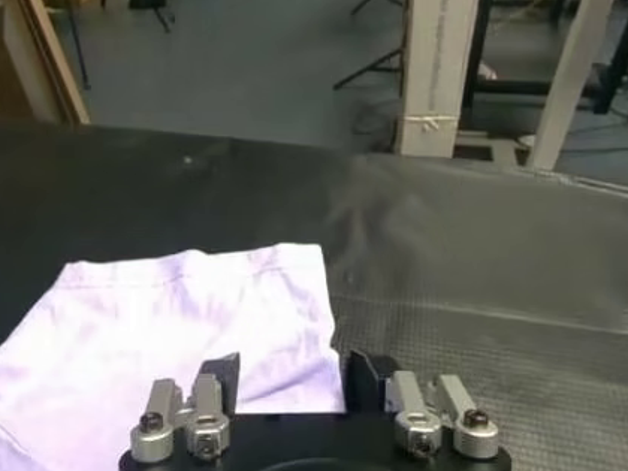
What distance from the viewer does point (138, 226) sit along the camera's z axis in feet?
1.004

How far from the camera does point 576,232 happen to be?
293 mm

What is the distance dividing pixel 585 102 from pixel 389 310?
2.156 m

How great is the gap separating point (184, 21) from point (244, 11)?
1.274 ft

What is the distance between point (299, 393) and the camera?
0.787 feet

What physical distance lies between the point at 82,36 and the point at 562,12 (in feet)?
9.067

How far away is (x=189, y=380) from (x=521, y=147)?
6.042 feet

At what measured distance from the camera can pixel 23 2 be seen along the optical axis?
0.926 meters

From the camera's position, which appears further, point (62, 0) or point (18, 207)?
point (62, 0)

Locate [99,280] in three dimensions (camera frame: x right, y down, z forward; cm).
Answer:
(-12.2, 2.5, 26.8)

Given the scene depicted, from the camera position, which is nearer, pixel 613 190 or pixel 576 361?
pixel 576 361

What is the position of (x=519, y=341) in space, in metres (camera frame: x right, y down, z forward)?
(0.096, 0.050, 0.238)

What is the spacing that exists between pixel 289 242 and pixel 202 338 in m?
0.081

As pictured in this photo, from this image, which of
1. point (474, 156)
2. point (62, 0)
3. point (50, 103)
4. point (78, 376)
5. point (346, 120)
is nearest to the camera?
point (78, 376)

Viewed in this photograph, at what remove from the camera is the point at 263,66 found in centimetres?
251.0

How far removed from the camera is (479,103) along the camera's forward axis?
2.110 metres

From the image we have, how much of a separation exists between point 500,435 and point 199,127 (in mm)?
2017

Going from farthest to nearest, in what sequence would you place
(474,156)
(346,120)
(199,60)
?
(199,60) > (346,120) > (474,156)

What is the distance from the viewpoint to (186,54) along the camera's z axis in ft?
8.757

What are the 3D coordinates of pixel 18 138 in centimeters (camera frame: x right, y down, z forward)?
(-24.6, -8.1, 39.2)

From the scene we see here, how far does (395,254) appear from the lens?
0.926 feet

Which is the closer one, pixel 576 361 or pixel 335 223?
pixel 576 361

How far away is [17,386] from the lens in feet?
0.716
